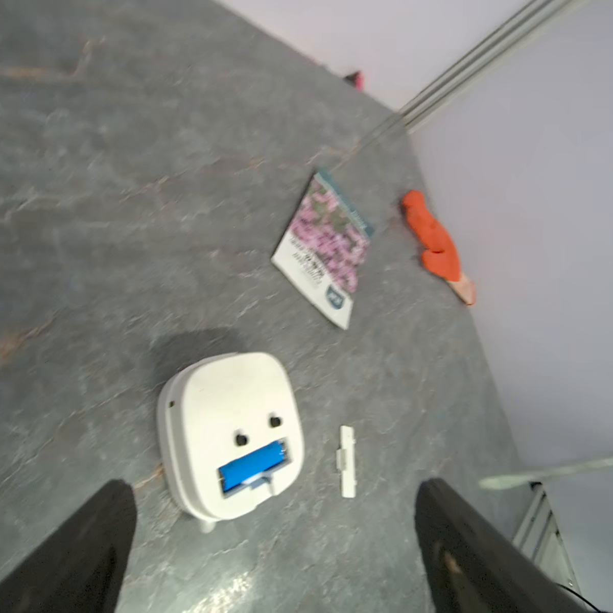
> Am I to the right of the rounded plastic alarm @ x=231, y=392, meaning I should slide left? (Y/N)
Y.
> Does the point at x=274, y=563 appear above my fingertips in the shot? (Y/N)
N.
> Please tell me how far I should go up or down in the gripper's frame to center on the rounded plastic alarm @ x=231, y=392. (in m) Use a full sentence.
For the arm to point straight at the rounded plastic alarm @ x=231, y=392, its up/down shift in the gripper's frame is 0.059 m down.
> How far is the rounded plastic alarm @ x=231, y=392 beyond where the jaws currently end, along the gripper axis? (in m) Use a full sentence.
Measured along the approach axis, the fingertips are short of the rounded plastic alarm @ x=231, y=392 by 0.110 m.
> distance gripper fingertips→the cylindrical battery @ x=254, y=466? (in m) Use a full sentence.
The separation between the fingertips and the cylindrical battery @ x=254, y=466 measures 0.134 m.
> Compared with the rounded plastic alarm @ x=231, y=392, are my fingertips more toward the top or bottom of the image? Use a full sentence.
The fingertips are nearer the bottom of the image than the rounded plastic alarm @ x=231, y=392.
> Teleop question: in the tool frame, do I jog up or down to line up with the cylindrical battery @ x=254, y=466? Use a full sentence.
In the gripper's frame, pointing straight at the cylindrical battery @ x=254, y=466 requires the gripper to move down.
